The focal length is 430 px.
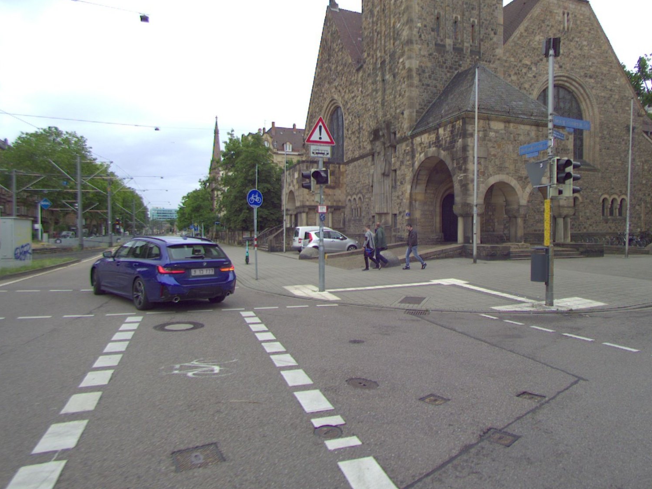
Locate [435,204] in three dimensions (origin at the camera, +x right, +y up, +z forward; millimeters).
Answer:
(6560, 2337, 25719)

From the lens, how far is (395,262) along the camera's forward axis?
17.6 meters

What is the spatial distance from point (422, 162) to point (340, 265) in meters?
8.89

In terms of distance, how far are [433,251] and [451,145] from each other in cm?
549

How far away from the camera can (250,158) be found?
155ft

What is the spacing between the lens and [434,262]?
18.2 m

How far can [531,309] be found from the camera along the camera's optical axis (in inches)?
355

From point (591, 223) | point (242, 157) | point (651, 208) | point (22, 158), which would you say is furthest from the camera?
point (22, 158)

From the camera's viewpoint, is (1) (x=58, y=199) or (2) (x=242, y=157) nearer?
(2) (x=242, y=157)

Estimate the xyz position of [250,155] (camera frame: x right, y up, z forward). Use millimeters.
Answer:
(-8021, 9227, 46930)

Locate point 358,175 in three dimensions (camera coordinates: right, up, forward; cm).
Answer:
(249, 497, 3242)

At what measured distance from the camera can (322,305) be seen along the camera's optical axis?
9454 mm

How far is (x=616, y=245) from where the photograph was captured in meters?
28.5

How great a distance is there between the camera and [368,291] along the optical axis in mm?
11461

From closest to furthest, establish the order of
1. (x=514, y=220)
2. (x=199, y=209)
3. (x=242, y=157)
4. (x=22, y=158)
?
1. (x=514, y=220)
2. (x=242, y=157)
3. (x=199, y=209)
4. (x=22, y=158)

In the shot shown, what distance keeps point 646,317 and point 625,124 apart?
32.9 metres

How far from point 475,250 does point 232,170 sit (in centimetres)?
3761

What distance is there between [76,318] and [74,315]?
0.94 feet

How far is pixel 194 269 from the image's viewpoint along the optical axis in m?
8.47

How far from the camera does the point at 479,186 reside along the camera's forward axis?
66.4 feet

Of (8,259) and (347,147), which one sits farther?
(347,147)

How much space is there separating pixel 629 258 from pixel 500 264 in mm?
7492

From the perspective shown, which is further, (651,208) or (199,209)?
(199,209)
